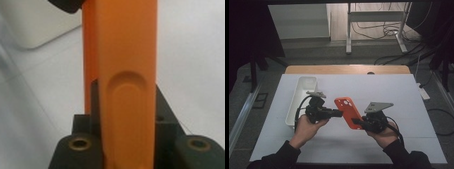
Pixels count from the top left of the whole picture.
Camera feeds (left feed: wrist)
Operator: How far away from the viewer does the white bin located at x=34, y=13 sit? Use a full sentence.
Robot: The camera is separated from the white bin located at x=34, y=13 by 10.9 inches.
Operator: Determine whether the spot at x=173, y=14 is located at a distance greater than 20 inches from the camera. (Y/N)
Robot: N.
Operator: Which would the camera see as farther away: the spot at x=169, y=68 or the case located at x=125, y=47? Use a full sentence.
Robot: Comparing how far the spot at x=169, y=68 and the case located at x=125, y=47 are from the camera, the farther is the spot at x=169, y=68.
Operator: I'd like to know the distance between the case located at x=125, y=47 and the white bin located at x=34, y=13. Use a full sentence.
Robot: The actual distance between the case located at x=125, y=47 and the white bin located at x=34, y=13 is close to 9.3 inches.
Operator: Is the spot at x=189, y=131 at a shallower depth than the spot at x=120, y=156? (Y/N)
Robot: N.
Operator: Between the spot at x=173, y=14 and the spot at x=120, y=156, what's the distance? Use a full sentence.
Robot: The segment joining the spot at x=173, y=14 and the spot at x=120, y=156 has a length of 11.2 inches.
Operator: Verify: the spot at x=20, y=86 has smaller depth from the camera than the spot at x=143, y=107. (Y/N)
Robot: N.
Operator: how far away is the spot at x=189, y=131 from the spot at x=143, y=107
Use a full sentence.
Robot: The segment joining the spot at x=143, y=107 and the spot at x=189, y=131 has a length of 7.2 inches.
